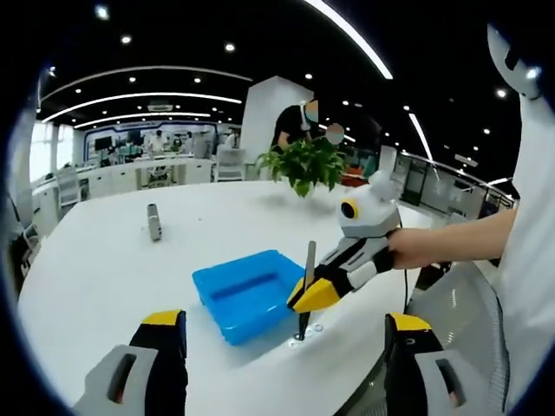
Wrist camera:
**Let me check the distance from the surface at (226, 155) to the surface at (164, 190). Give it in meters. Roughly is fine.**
approx. 2.0 m

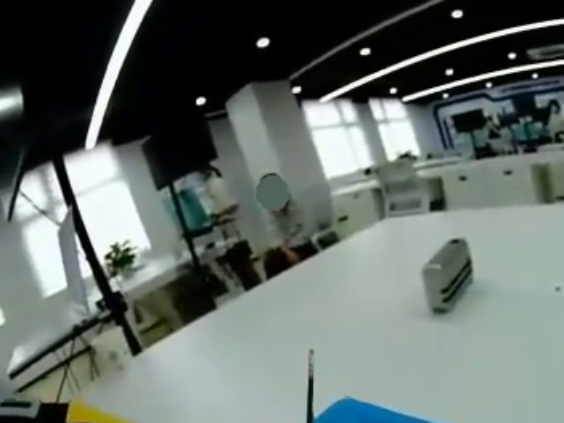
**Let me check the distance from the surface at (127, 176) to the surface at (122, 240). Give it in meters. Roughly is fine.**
approx. 0.9 m

